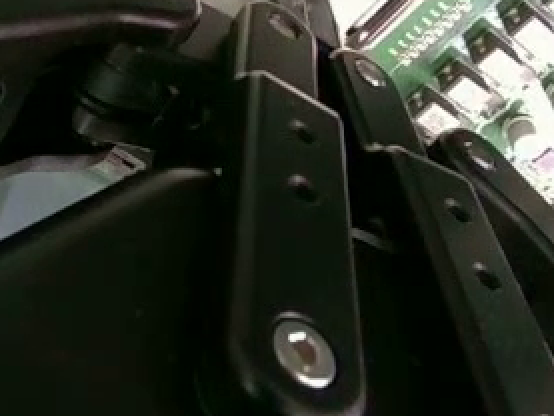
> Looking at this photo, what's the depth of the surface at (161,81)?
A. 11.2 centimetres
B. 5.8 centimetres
A.
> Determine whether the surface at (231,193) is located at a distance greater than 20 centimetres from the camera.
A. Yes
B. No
B.
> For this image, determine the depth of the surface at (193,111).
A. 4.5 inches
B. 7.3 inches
A.
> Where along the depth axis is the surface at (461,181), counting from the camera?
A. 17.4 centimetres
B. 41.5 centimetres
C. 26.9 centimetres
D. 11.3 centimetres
D.
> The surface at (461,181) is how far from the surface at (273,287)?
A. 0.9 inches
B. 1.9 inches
B.
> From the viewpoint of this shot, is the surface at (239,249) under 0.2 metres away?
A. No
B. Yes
B.
